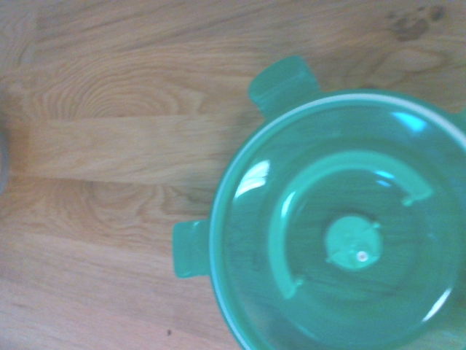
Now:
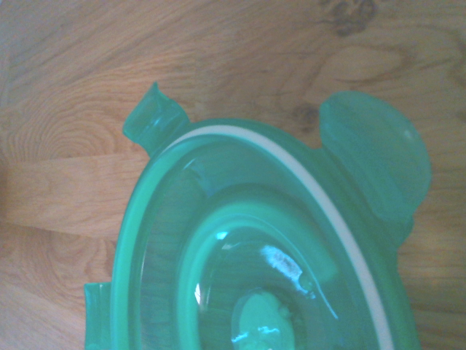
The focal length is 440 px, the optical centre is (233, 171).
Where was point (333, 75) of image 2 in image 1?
[393, 66]
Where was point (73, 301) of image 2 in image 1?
[120, 239]
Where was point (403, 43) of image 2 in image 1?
[446, 50]
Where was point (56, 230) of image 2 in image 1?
[100, 180]
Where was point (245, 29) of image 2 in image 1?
[320, 27]
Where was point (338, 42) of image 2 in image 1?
[399, 44]
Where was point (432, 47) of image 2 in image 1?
[464, 54]
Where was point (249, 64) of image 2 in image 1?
[322, 53]
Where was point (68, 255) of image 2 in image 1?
[115, 200]
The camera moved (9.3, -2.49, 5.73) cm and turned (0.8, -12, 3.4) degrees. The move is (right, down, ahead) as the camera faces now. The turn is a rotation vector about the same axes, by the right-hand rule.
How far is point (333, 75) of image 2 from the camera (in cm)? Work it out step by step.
Match in image 1: (393, 66)
Lens distortion: small
Without the rotation = (393, 66) rotated by (-0.8, 12, -3.4) degrees = (499, 49)
Parallax in x = 499 − 333 = 166 px
Pixels from centre = 499 − 233 = 266 px
Depth = (focal length × move right − pixels from centre × move ahead) ÷ parallax = (440 × 9.3 − 266 × 5.73) ÷ 166 = (4092 − 1524.18) ÷ 166 = 2567.82 ÷ 166 = 15.5 cm
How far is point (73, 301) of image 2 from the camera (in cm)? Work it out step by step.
Match in image 1: (120, 239)
Lens distortion: small
Without the rotation = (120, 239) rotated by (-0.8, 12, -3.4) degrees = (219, 247)
Parallax in x = 219 − 73 = 146 px
Pixels from centre = 219 − 233 = -14 px
Depth = (focal length × move right − pixels from centre × move ahead) ÷ parallax = (440 × 9.3 − (-14) × 5.73) ÷ 146 = (4092 − (-80.22)) ÷ 146 = 4172.22 ÷ 146 = 28.6 cm
